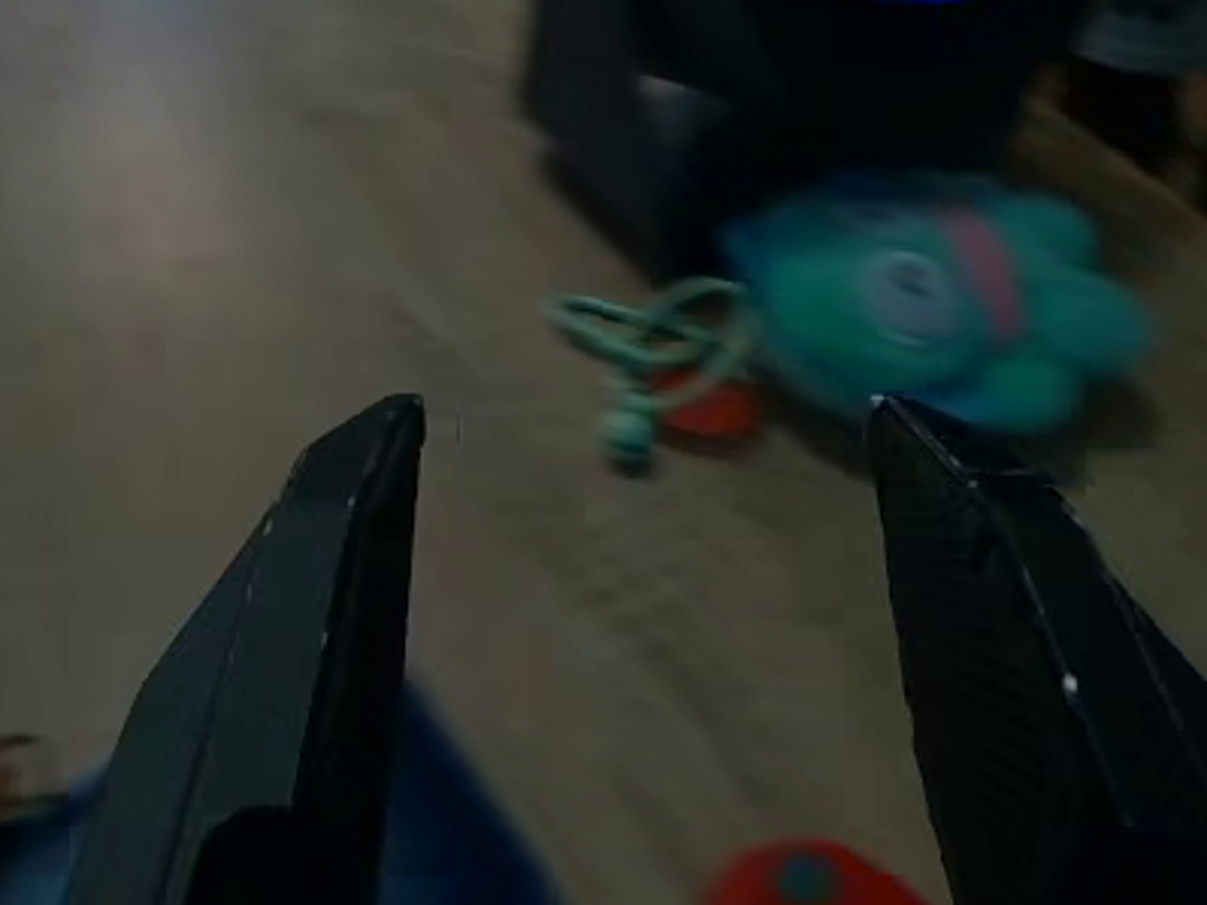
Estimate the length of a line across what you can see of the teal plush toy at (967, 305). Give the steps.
Actual size ~ 9.2 cm
Endpoints: (757, 305), (1138, 305)
Apparent size = 1138 - 757 = 381 px
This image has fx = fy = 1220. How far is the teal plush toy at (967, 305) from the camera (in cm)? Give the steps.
Depth = focal length * actual size / apparent size = 1220 * 9.2 / 381 = 29.5 cm
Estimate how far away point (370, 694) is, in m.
0.082
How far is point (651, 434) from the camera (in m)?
0.286
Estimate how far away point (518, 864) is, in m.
0.210
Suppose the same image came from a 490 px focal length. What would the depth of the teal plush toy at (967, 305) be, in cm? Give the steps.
Depth = focal length * actual size / apparent size = 490 * 9.2 / 381 = 11.8 cm
